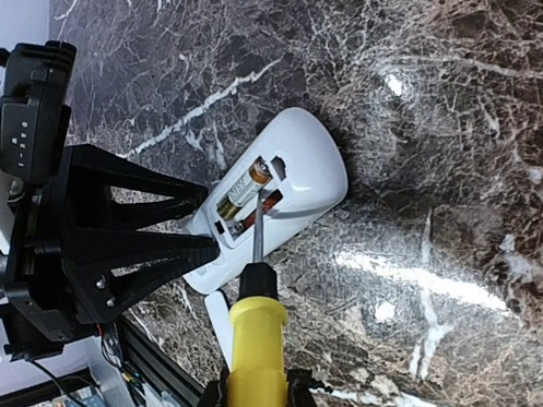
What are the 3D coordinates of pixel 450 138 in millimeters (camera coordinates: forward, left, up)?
(117, -61, 22)

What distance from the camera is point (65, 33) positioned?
0.432 metres

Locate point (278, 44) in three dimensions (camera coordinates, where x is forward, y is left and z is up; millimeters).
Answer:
(165, -4, 75)

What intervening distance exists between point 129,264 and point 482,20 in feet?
0.564

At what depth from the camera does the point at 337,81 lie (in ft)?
0.480

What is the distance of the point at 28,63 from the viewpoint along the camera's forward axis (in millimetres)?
102

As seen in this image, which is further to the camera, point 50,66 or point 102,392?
point 102,392

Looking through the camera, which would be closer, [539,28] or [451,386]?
[539,28]

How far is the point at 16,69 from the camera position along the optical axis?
10.0 centimetres

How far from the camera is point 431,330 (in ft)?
0.436

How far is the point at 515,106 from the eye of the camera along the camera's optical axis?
98 mm

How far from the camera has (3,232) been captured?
139 mm

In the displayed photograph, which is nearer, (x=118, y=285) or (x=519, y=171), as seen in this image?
(x=519, y=171)

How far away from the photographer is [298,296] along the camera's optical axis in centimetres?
18.5

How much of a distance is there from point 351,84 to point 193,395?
29.3cm

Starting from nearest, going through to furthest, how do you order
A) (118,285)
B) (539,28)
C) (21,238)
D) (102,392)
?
(539,28), (21,238), (118,285), (102,392)

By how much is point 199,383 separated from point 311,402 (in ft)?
0.813

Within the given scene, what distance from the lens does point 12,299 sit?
0.132 metres

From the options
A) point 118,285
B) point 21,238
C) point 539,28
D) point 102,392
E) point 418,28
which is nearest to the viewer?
point 539,28

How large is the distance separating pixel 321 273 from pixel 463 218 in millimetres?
73

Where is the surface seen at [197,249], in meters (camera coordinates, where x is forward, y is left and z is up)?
(0.182, 0.037, -0.023)

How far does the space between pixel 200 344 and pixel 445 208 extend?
0.713ft

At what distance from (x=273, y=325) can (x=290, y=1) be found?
138 millimetres
